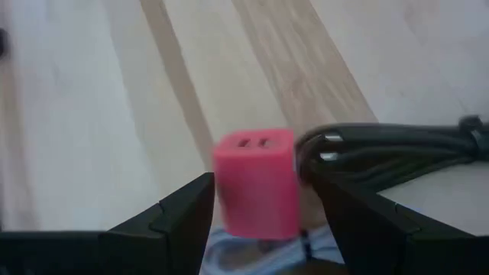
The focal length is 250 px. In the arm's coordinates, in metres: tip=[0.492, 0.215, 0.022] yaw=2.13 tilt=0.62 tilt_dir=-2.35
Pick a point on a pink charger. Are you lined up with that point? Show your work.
Pink charger: at (257, 183)
Spot straight below the gripper: (269, 181)
Offset right in the picture: about -0.005 m
Offset up in the picture: about -0.002 m
Picture right, in the arm's axes = (cos(yaw), sin(yaw)) = (cos(2.13), sin(2.13)) = (-0.531, 0.848)
Picture up, in the arm's axes = (-sin(yaw), cos(yaw)) = (-0.848, -0.531)
Move = offset right * picture right + offset up * picture up = -0.005 * (-0.531, 0.848) + (-0.002) * (-0.848, -0.531) = (0.004, -0.003) m
Target = tip + move = (0.492, 0.215) + (0.004, -0.003) = (0.496, 0.212) m
Distance to move = sqrt(0.004^2 + (-0.003)^2) = 0.005 m
Lined up (within 0.02 m)? 0.005 < 0.02, so yes
